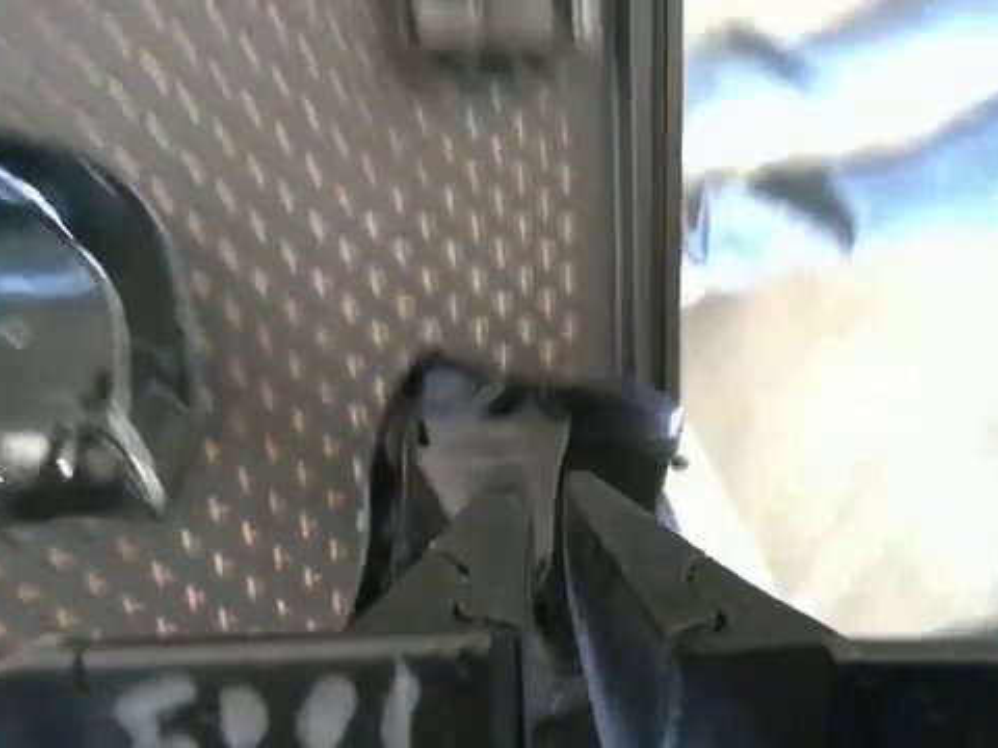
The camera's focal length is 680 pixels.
end effector lateral offset to the squarish black dish at (11, 331)	Left: 0.122 meters.
the squarish black dish at (11, 331) distance along gripper axis	0.052 meters.
the squarish black dish at (11, 331) above/below tool axis (wrist cam)	Up: 0.013 meters.
